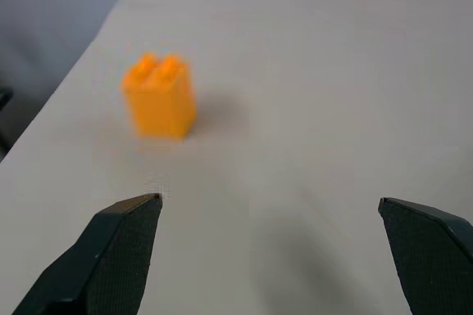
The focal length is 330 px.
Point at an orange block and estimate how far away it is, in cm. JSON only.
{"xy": [156, 87], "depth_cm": 18.6}
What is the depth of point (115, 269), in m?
0.068
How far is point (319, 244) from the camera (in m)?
0.141
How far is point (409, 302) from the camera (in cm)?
8.5
